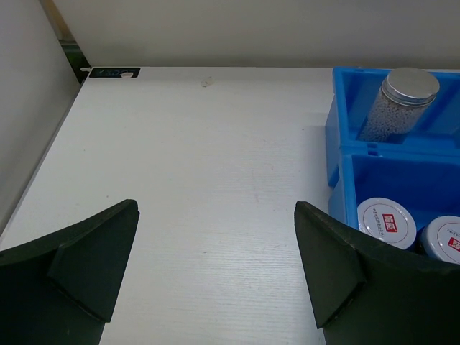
how far to the bottle at pixel x=384, y=219 from the fingertips
Measure in centimetres.
The bottle at pixel x=384, y=219 is located 22.9 cm from the end effector's fingertips.
how far to the short silver-lidded jar at pixel x=407, y=90 from the fingertips
Measure in centimetres.
The short silver-lidded jar at pixel x=407, y=90 is located 30.2 cm from the end effector's fingertips.
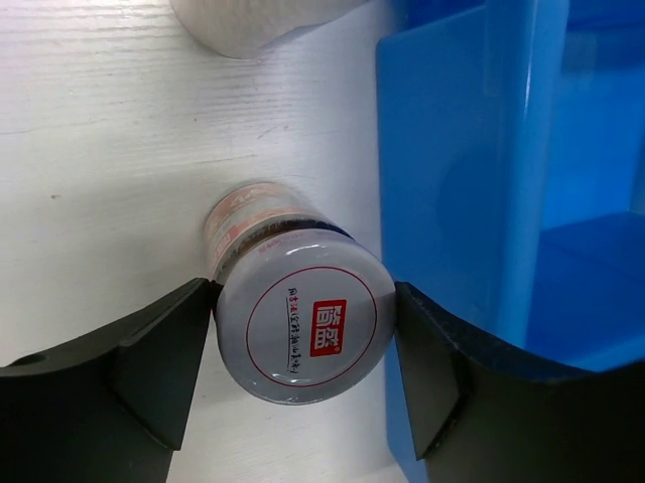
how far to the blue bin at pixel x=511, y=101 from the fingertips
Measure in centimetres.
The blue bin at pixel x=511, y=101 is located 9.4 cm from the end effector's fingertips.
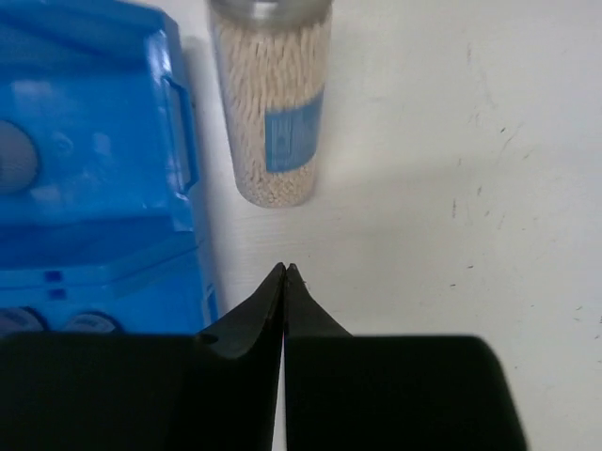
how far to the blue-and-white label at pixel x=292, y=129 from the fingertips
Measure in centimetres.
The blue-and-white label at pixel x=292, y=129 is located 9.3 cm from the end effector's fingertips.
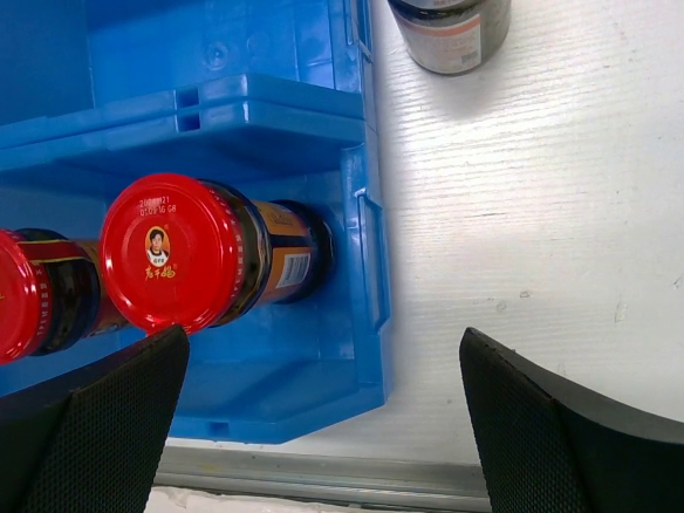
how far to the blue bin at pixel x=96, y=94 from the fingertips
Measure in centimetres.
The blue bin at pixel x=96, y=94 is located 31.5 cm from the end effector's fingertips.
